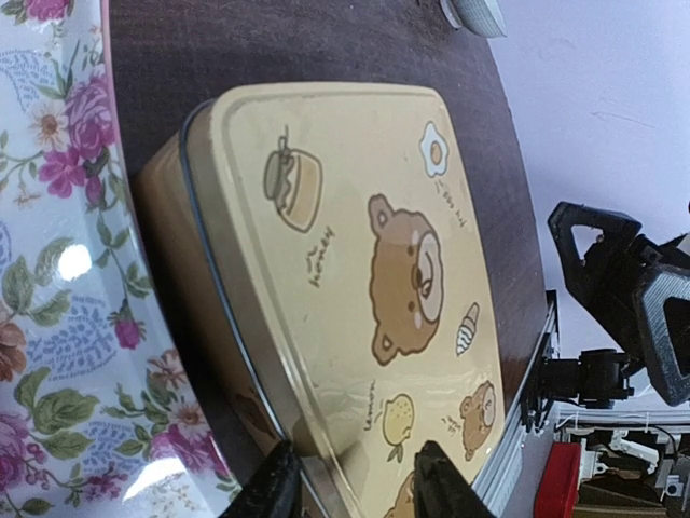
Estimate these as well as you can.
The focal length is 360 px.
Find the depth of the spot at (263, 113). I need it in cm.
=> 7.6 cm.
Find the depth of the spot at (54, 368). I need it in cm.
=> 7.6 cm.
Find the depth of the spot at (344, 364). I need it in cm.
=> 9.8 cm.
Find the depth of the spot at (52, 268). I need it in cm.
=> 7.9 cm.
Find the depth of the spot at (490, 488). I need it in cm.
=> 34.4 cm.
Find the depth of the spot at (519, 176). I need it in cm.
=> 52.0 cm.
